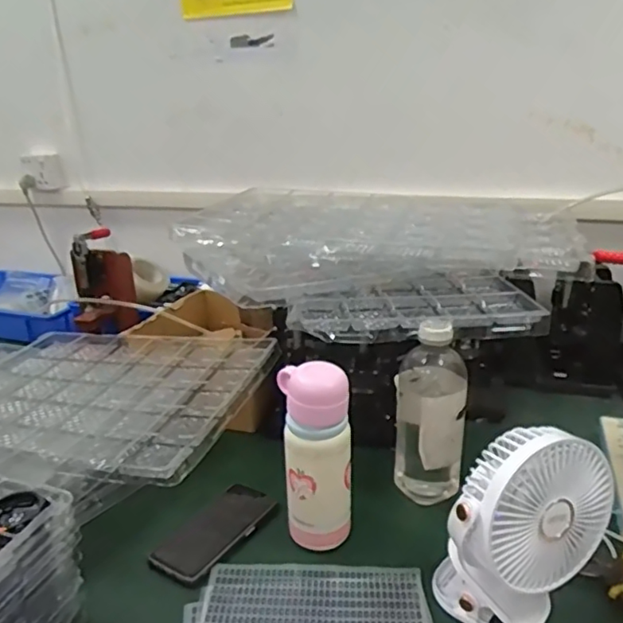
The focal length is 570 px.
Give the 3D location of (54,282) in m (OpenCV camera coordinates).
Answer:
(-0.665, -0.074, 1.481)

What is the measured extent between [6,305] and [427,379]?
45.36 inches

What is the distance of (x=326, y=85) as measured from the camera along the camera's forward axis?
1.286 m

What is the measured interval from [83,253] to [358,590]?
2.701ft

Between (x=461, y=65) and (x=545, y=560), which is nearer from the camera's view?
(x=545, y=560)

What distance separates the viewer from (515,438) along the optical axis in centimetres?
53.7

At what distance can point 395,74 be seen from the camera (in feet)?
4.205

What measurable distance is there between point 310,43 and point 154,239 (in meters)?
0.641

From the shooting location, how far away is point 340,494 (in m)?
0.641

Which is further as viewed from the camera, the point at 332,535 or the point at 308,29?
the point at 308,29

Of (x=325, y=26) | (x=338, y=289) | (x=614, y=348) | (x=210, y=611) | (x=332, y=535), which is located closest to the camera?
(x=210, y=611)

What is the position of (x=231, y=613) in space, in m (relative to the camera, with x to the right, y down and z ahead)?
(-0.080, 0.305, 0.578)

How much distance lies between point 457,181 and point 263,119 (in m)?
0.477

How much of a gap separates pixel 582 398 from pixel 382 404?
36.2cm

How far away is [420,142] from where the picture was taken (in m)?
1.355

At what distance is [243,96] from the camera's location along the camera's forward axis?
1.308 metres

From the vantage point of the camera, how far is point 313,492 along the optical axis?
63.1cm

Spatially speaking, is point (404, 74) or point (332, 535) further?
point (404, 74)

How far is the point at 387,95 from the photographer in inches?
52.59

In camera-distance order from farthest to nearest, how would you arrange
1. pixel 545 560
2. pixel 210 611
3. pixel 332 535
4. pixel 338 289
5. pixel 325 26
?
pixel 325 26
pixel 338 289
pixel 332 535
pixel 210 611
pixel 545 560

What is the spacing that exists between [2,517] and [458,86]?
46.25 inches

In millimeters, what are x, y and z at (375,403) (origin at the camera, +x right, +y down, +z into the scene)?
(104, 148, 920)

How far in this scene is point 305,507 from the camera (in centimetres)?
63.7
